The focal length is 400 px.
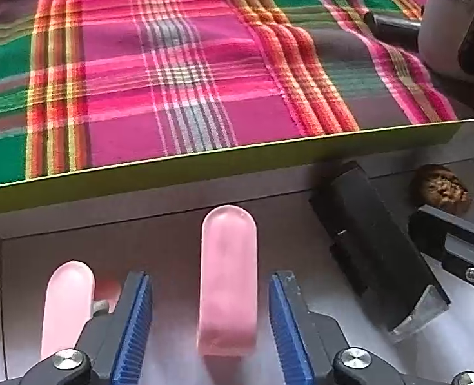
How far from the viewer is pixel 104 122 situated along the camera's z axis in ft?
0.57

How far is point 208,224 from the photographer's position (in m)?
0.13

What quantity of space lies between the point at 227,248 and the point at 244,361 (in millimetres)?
42

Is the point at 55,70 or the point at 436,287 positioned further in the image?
the point at 55,70

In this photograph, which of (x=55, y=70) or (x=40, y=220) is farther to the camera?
(x=55, y=70)

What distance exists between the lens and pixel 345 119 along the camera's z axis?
19.6 cm

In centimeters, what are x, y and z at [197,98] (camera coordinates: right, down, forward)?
(-1.9, -4.6, 18.9)

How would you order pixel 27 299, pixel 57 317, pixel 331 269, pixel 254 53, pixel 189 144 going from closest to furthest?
pixel 57 317, pixel 27 299, pixel 331 269, pixel 189 144, pixel 254 53

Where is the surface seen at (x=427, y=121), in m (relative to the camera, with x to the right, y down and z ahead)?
(0.110, -0.040, 0.207)

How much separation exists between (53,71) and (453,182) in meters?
0.20

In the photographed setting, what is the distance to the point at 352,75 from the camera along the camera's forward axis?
218 millimetres

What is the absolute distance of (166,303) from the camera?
13.5cm

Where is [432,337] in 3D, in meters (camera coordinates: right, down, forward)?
(0.081, 0.059, 0.141)

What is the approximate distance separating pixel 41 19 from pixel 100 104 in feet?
0.30

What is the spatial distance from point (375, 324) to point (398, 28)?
19.9 centimetres

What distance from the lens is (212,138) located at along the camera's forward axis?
0.578 ft

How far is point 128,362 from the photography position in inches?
3.30

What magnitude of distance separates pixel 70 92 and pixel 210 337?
0.447 feet

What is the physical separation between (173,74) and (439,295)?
6.23 inches

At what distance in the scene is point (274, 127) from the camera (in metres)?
0.19

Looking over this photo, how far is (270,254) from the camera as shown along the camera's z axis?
15.0 cm

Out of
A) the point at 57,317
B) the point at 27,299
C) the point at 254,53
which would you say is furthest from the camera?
the point at 254,53

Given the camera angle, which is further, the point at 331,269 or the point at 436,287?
the point at 331,269
